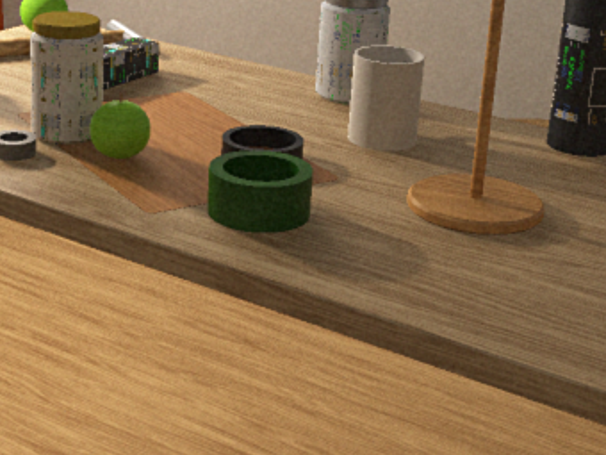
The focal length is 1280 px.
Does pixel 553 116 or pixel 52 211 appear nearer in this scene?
pixel 52 211

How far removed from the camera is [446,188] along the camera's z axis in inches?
53.10

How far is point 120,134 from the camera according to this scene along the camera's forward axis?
137.1 centimetres

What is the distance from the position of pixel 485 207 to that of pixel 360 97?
246mm

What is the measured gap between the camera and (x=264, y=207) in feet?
4.042

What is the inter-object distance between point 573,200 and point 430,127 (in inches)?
10.07

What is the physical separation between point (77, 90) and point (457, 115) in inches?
19.56

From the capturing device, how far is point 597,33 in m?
1.457

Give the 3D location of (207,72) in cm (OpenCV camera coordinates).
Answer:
(-13.0, -21.3, 174.6)

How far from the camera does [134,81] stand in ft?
5.536

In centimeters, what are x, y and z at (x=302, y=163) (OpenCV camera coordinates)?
(-0.1, -6.4, 129.0)

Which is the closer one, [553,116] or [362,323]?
[362,323]

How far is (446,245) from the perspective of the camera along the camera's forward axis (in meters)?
1.246

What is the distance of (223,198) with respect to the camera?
124.2 cm

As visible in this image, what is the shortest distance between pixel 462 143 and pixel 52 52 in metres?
0.492

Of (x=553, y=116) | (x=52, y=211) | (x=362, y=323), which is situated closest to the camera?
(x=362, y=323)

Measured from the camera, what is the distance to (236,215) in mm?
1239

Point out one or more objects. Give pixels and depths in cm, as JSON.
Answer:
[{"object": "bottle", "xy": [594, 41], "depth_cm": 146.1}, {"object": "mug", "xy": [385, 97], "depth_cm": 146.4}, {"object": "jar", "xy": [348, 31], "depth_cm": 160.4}]
